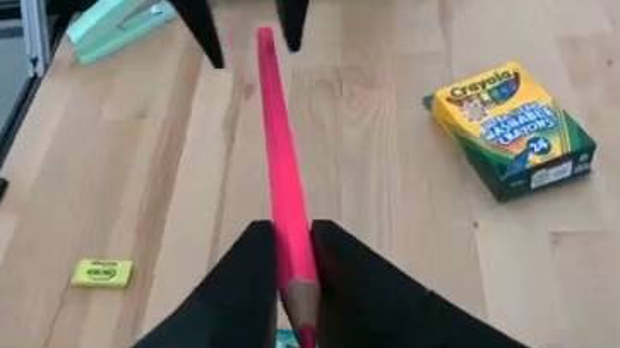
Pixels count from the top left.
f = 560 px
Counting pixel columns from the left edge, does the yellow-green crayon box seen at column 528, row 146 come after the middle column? yes
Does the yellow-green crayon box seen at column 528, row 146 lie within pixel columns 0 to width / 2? no
